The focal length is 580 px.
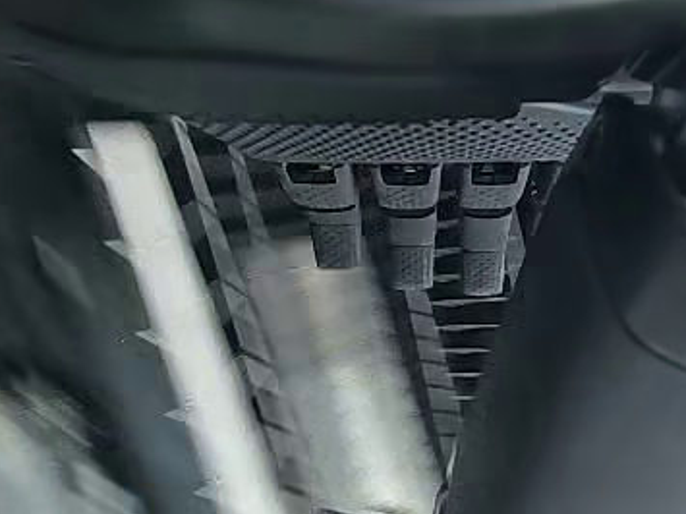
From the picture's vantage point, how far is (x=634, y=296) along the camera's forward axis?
2.33 inches

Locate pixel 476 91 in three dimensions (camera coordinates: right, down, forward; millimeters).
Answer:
(15, -19, 65)

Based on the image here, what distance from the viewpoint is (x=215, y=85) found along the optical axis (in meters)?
0.071

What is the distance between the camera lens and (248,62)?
6.6cm

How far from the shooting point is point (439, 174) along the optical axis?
13.7 cm

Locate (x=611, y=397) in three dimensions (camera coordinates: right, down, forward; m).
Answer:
(0.031, 0.017, 0.064)

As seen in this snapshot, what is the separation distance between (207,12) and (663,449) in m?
0.069

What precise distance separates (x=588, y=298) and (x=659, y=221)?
0.013m

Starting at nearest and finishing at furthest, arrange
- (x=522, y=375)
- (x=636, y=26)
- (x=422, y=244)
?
(x=636, y=26)
(x=522, y=375)
(x=422, y=244)

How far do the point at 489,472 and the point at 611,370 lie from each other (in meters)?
0.028

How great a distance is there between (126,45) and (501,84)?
0.040m

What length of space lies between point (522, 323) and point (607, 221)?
20 mm

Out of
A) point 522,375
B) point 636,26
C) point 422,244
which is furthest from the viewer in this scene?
point 422,244

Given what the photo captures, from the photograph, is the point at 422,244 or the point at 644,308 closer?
the point at 644,308

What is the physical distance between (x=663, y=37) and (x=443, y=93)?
0.024 m

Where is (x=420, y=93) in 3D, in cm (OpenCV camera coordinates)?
(0.9, -1.9, 6.7)

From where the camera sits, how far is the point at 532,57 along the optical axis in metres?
0.059

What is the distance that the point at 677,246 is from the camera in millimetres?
54

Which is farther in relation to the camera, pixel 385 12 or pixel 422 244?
pixel 422 244

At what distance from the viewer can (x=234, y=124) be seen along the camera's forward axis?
0.265 feet

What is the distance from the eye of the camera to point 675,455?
0.064 meters

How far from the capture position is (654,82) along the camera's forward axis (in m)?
0.056

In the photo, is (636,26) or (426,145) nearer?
(636,26)
